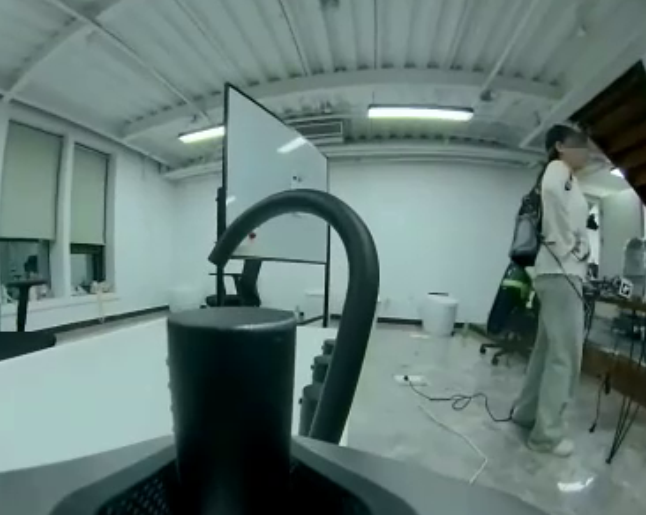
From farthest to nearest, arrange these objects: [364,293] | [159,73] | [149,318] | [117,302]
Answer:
[149,318] → [117,302] → [159,73] → [364,293]

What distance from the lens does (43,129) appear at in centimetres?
204.6

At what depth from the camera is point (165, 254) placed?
426.8 centimetres

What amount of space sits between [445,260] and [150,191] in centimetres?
480.8

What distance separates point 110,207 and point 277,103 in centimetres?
279.8

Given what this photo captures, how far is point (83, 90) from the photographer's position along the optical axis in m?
2.10

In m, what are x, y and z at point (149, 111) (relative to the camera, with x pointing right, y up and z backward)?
(-2.122, 2.055, -2.913)

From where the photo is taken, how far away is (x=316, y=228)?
81.60 inches

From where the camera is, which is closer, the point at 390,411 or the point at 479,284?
the point at 390,411

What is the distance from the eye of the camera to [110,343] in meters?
0.58

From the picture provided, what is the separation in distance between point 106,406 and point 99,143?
425.9 cm

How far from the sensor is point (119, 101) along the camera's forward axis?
2521 mm

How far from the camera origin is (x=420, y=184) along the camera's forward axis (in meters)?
4.16

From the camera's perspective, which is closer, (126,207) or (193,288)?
(126,207)

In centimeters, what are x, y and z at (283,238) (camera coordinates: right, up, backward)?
(-23.6, 11.6, -163.3)

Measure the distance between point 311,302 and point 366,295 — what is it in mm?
3449

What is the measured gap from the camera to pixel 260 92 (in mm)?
2873

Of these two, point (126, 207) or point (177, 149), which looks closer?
point (126, 207)

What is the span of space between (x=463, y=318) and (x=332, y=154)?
3.06 metres

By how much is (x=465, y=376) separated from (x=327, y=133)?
3.24m

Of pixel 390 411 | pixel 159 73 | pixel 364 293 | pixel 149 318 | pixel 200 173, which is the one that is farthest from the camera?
pixel 200 173

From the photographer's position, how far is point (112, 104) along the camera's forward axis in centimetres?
252.5

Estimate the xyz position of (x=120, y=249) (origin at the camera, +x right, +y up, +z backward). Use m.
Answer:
(-2.980, 0.236, -3.285)
